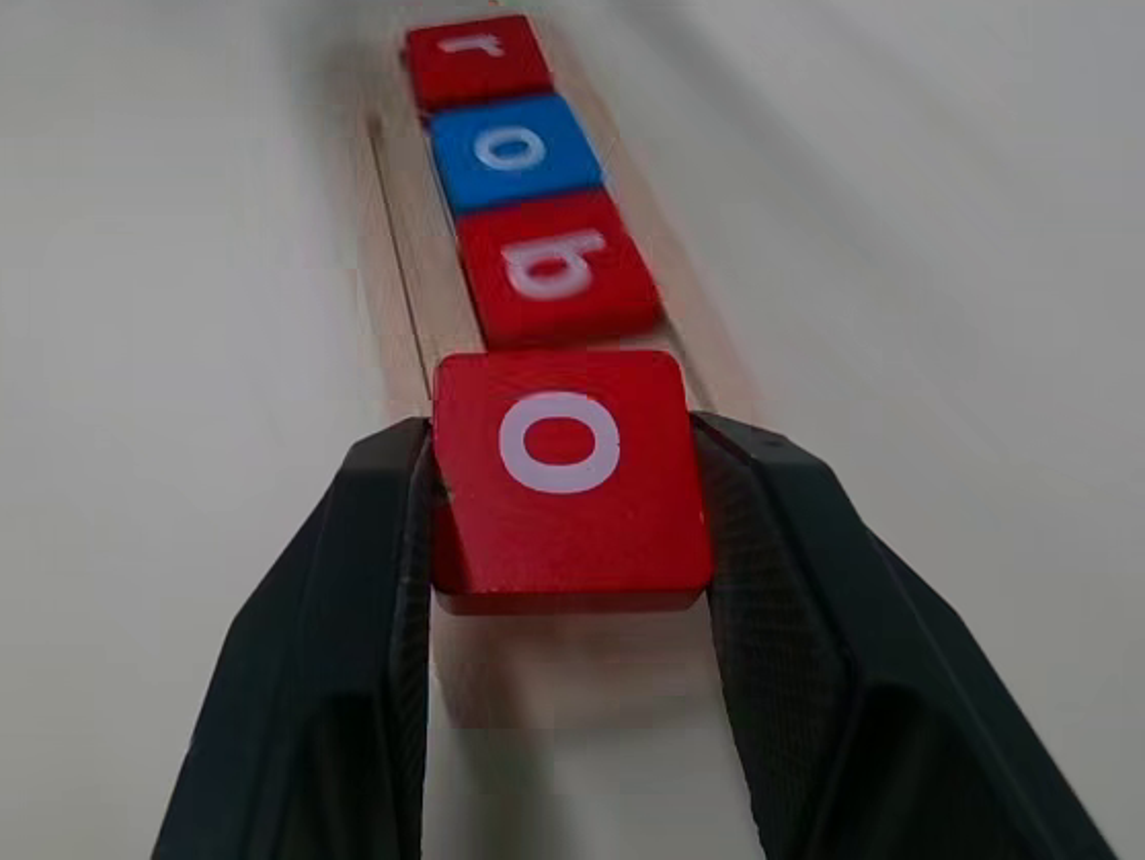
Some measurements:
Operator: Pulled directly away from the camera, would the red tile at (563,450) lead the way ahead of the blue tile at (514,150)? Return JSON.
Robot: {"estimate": "no"}
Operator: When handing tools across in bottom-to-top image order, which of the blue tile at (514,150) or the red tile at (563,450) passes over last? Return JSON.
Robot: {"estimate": "the blue tile"}
